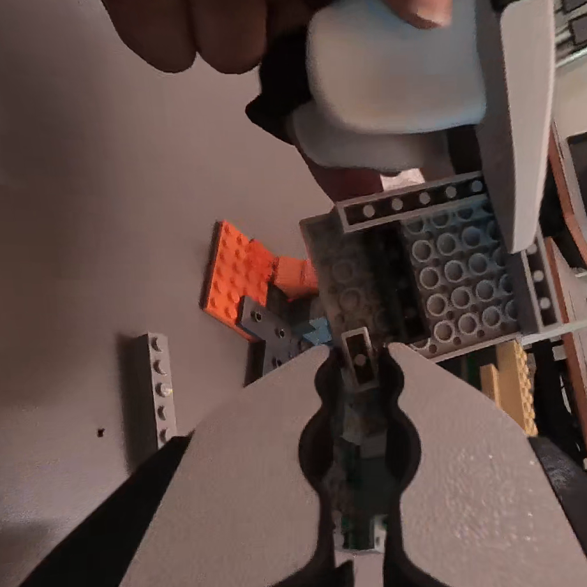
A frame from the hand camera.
the spot at (80, 421) distance from viewpoint (m) = 0.163
far object the spot at (170, 387) vs the spot at (237, 453) = spot at (170, 387)
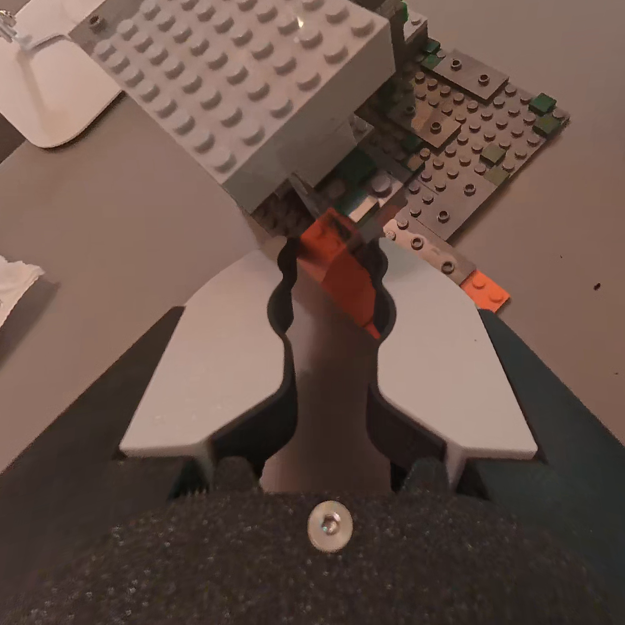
the spot at (428, 292) distance from viewpoint (m) = 0.097
far object the spot at (495, 39) vs the spot at (425, 303) = spot at (495, 39)
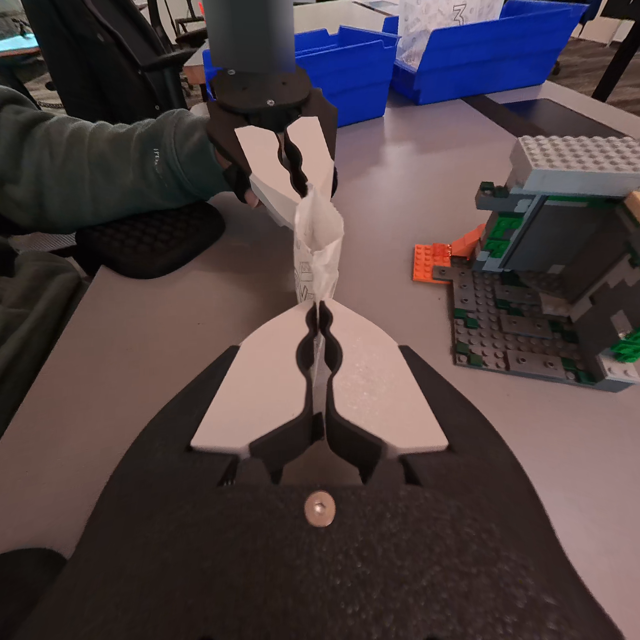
the spot at (586, 299) distance from viewpoint (m) = 0.186
far object the spot at (348, 269) vs the spot at (476, 399) = spot at (348, 269)
